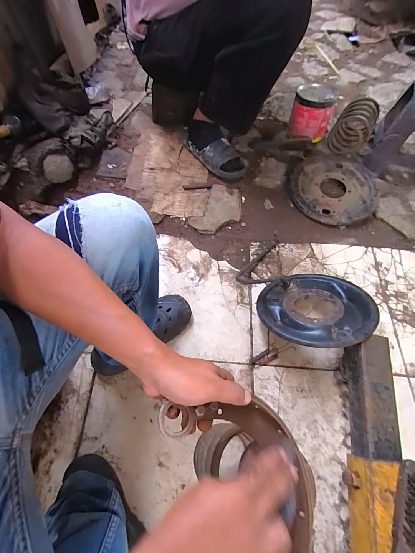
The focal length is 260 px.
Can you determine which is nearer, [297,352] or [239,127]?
[297,352]

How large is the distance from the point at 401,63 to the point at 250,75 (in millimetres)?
1277

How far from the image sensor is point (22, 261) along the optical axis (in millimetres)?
255

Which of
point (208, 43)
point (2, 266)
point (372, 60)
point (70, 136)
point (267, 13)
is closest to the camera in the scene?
point (2, 266)

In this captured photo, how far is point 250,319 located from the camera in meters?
0.756

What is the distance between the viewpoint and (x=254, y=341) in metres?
0.727

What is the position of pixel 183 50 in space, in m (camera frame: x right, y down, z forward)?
(-0.070, -0.626, 0.726)

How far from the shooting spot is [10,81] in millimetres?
820

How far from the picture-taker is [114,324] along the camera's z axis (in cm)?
27.9

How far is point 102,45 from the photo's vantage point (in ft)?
4.277

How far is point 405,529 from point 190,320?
539 millimetres

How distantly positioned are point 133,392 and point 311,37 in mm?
1911

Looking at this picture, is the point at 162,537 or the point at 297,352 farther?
the point at 297,352

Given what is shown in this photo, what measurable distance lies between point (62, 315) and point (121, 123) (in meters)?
1.048

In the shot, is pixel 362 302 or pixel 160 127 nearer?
pixel 362 302

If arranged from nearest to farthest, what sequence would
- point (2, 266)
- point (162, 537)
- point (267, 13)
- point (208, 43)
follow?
point (162, 537) → point (2, 266) → point (267, 13) → point (208, 43)

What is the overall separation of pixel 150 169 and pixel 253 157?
1.387 ft

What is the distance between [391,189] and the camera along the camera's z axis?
0.999m

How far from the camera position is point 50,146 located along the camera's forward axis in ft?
2.734

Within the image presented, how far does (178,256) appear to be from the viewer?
83.9 cm

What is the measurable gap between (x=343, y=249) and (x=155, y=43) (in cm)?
84.9

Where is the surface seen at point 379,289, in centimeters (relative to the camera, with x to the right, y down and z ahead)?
(51.5, 4.1, 82.1)

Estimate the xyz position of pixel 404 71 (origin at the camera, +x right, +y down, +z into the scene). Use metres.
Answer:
(0.957, -1.003, 1.336)
